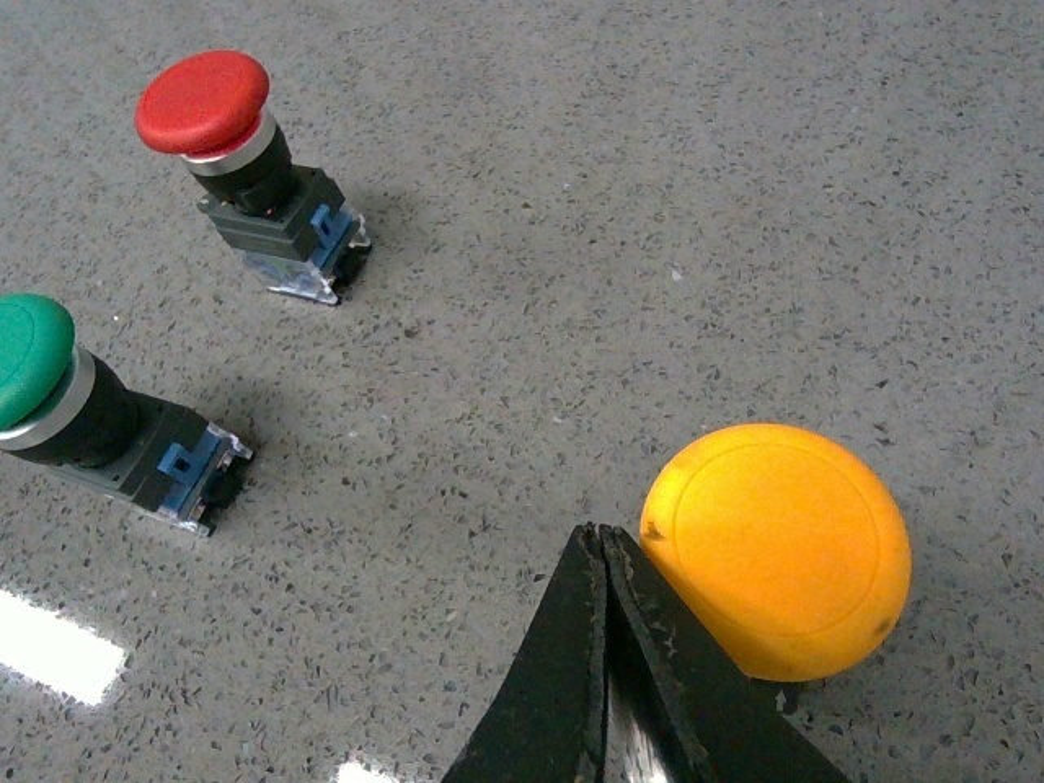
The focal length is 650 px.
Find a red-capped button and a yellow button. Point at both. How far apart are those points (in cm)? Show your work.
Red-capped button: at (204, 101), depth ~ 17.3 cm
Yellow button: at (770, 529), depth ~ 9.4 cm
Offset across the image ~ 15.7 cm
Depth offset = 17.3 - 9.4 = 7.9 cm
Total distance = sqrt(offset across the image**2 + depth offset**2) = sqrt(15.7**2 + 7.9**2) = 17.6 cm
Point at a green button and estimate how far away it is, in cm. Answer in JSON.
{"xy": [38, 333], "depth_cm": 14.0}
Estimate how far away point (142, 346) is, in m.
0.238
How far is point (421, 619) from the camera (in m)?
0.174
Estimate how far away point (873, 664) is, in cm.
15.3
